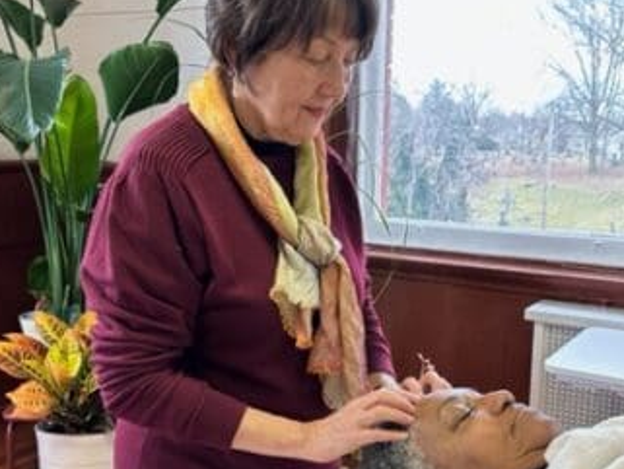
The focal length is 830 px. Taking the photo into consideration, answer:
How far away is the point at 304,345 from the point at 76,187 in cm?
158

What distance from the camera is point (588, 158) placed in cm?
235

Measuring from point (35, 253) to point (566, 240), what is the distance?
2183 mm

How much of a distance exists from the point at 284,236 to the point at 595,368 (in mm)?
966

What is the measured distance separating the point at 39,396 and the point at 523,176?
4.78ft

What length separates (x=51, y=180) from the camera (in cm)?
250

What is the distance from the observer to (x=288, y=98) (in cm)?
108

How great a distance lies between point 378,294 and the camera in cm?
264

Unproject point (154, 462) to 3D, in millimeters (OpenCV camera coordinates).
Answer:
(-211, 305, 1110)

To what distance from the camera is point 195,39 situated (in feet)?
9.81

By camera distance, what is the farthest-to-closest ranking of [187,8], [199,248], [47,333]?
[187,8] → [47,333] → [199,248]

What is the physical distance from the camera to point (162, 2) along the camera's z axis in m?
2.56

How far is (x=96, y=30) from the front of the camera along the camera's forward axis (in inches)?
131

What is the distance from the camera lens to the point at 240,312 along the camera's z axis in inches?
42.2

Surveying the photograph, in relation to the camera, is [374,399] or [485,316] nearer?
[374,399]

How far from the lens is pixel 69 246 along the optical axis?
2.66 metres

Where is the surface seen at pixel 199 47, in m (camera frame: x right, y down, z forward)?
(-0.39, -0.65, 2.99)

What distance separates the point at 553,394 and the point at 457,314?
1.46 feet

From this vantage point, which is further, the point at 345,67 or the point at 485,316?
the point at 485,316

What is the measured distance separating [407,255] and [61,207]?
107 cm

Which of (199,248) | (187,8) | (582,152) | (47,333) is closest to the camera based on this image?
(199,248)

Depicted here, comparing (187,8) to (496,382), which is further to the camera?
(187,8)

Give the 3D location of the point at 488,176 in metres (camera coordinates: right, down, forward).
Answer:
(0.53, -0.17, 2.51)
